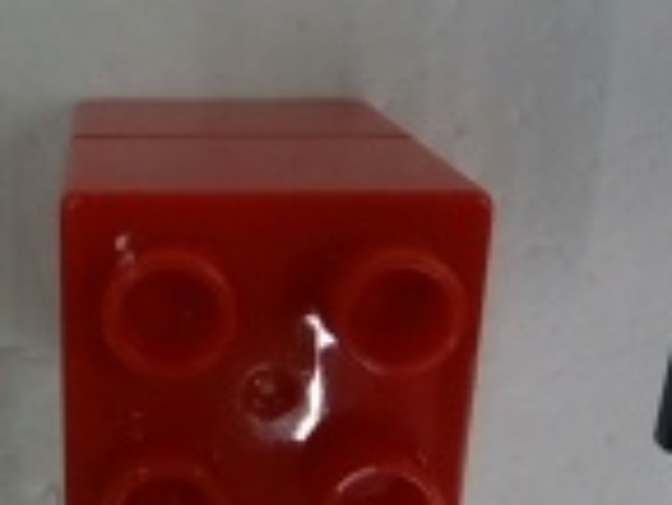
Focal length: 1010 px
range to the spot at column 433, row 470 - 0.080 metres
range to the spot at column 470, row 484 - 0.131 metres
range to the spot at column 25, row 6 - 0.102 metres
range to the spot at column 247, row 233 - 0.072 metres
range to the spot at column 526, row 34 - 0.115 metres
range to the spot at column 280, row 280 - 0.073 metres
